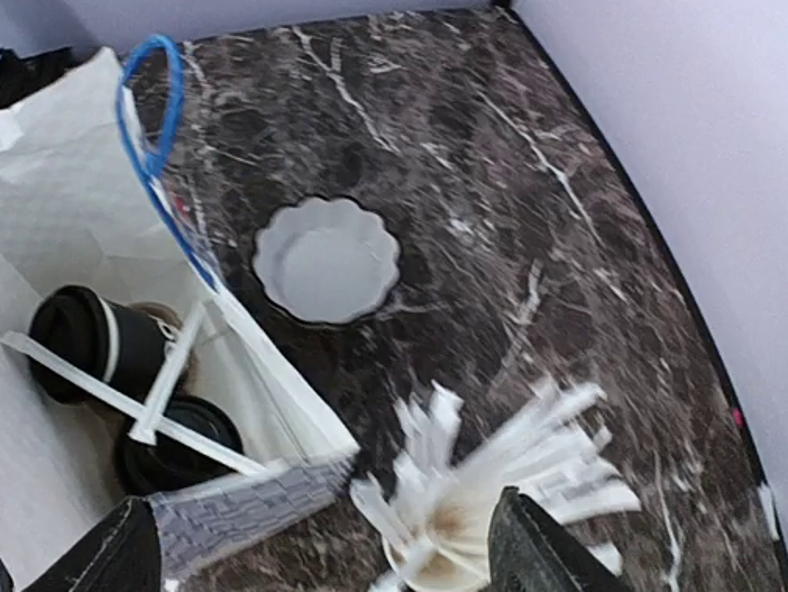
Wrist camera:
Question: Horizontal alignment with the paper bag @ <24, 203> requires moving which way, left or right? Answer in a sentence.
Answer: To line up with the paper bag @ <24, 203>, the gripper must shift left.

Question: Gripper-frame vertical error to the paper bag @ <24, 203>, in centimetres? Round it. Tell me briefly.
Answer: You'd move 3 centimeters down.

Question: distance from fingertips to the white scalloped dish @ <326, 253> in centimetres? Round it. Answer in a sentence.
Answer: The distance separating the white scalloped dish @ <326, 253> from the fingertips is 44 centimeters.

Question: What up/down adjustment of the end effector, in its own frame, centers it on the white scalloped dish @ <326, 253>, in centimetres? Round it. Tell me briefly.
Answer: Move the gripper 14 centimeters down.

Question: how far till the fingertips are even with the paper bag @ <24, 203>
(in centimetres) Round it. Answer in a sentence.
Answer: Only counting the approach direction, the paper bag @ <24, 203> is forward of the fingertip plane by 28 centimeters.

